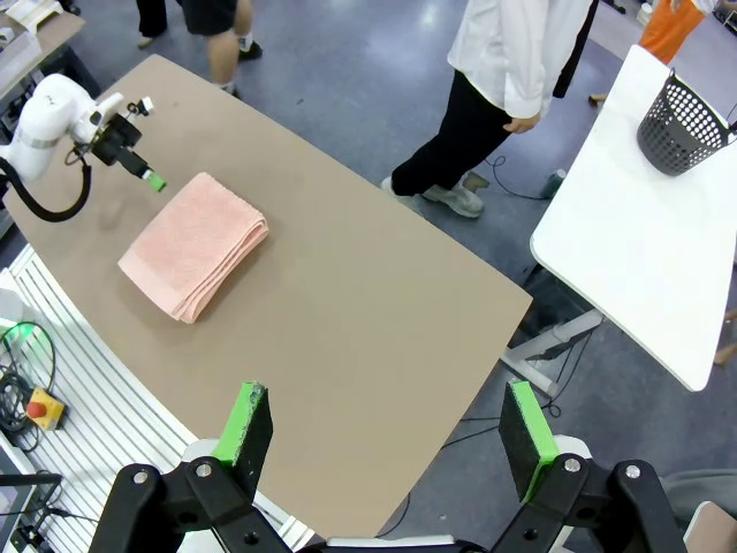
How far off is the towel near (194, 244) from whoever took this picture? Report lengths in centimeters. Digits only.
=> 71.5
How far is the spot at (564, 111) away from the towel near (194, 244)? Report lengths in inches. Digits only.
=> 91.5
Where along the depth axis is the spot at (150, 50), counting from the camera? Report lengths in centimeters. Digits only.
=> 213.7
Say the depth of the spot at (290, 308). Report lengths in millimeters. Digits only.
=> 752
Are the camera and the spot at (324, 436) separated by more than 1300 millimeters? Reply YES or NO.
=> NO
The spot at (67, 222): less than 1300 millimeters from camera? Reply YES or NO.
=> YES
